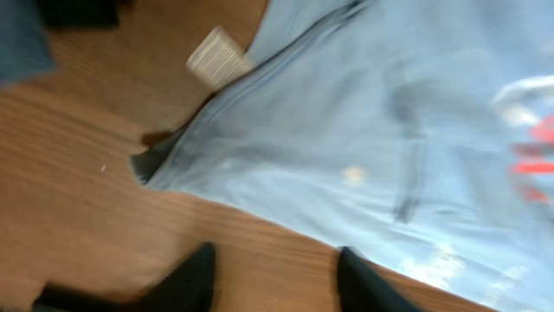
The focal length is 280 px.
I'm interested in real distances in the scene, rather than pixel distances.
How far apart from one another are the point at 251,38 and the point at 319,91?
4.9 centimetres

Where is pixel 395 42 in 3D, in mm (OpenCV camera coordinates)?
(64, -62, 152)

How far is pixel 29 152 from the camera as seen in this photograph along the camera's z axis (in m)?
0.189

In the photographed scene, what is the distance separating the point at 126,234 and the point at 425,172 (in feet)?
0.774

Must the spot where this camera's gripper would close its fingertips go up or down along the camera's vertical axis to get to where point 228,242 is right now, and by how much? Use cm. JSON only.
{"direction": "down", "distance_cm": 3.7}

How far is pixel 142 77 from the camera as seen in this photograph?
0.162 m

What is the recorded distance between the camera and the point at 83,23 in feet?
0.456

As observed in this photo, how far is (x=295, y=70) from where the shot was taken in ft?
0.525

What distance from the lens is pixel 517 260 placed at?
247mm

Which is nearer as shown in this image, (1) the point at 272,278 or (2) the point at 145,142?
(2) the point at 145,142

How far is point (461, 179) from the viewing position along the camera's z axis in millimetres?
200

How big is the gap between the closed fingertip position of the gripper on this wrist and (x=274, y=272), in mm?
175

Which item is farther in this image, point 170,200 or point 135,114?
point 170,200

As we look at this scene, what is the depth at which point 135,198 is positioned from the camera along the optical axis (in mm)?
209

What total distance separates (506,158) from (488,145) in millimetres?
19

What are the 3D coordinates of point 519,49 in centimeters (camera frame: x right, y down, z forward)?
(13.3, -5.9, 15.3)

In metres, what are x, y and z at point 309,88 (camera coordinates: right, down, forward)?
(0.019, -0.040, 0.166)

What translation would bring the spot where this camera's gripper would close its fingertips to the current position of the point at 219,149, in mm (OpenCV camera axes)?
(-38, -39, 92)

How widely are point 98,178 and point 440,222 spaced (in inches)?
10.28

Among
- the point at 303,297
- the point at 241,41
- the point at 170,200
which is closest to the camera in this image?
the point at 241,41

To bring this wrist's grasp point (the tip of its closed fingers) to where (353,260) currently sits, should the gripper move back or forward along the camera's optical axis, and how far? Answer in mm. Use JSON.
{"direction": "back", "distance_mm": 17}

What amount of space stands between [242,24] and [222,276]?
0.214 metres

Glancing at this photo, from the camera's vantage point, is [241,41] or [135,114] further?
[135,114]

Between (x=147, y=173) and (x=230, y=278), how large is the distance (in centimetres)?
13.1

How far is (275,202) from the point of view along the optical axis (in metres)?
0.211

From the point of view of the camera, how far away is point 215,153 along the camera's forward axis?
18.9 cm

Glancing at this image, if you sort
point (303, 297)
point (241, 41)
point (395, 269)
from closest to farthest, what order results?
point (241, 41)
point (395, 269)
point (303, 297)
